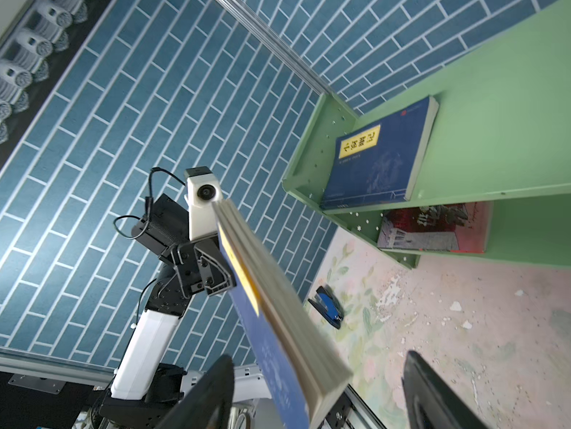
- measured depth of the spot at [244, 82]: 794 mm
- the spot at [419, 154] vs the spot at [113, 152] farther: The spot at [113, 152]
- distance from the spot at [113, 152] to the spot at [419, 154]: 729 mm
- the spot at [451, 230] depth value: 354 mm
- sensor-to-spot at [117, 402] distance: 405 mm
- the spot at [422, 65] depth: 601 mm
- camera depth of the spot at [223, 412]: 86 mm
